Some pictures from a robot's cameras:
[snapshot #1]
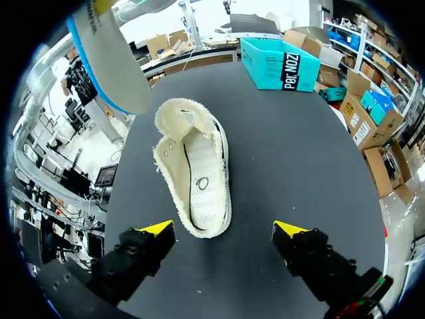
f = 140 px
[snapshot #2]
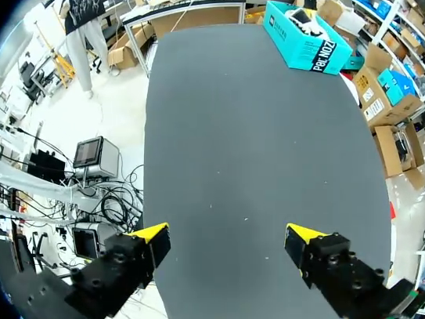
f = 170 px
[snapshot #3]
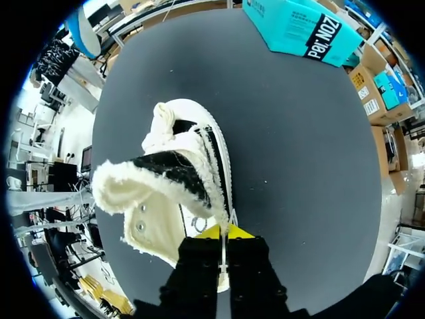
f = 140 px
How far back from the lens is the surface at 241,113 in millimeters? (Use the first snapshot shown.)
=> 345
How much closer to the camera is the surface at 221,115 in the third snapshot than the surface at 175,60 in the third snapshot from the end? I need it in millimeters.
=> 741
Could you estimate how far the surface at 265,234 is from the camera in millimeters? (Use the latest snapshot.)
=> 182
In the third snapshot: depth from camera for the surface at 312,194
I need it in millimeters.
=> 183
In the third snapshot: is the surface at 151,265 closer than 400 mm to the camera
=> Yes
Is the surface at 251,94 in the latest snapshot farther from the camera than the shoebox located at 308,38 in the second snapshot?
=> No
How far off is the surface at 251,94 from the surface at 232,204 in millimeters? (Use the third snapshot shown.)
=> 176
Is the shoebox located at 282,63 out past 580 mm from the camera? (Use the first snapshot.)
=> No
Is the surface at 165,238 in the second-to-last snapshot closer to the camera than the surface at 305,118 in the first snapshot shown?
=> Yes
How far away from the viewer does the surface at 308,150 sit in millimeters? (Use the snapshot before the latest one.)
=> 347
